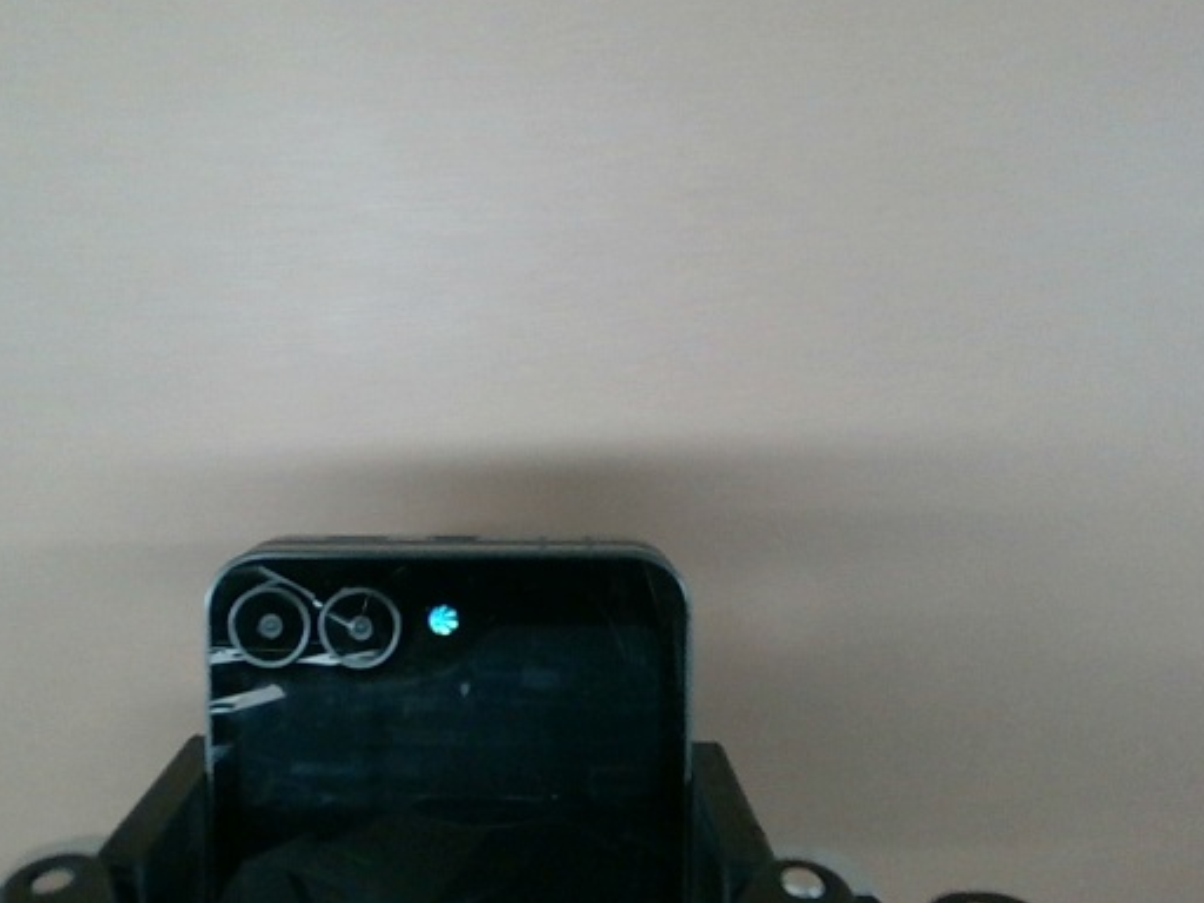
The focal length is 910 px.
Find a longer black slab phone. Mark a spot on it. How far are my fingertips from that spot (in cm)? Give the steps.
Where the fingertips would meet: at (455, 773), depth ≈ 16.4 cm
Longer black slab phone: at (450, 718), depth ≈ 13.3 cm
Forward = object depth - fingertip depth = 13.3 - 16.4 = -3.1 cm
Right of the fingertips ≈ 0.1 cm
Down from the fingertips ≈ -2.0 cm
Distance = √(forward² + right² + down²) = √((-3.1)² + 0.1² + (-2.0)²) = 3.7 cm
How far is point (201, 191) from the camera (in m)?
0.216
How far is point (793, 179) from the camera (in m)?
0.220
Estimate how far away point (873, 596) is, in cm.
22.9
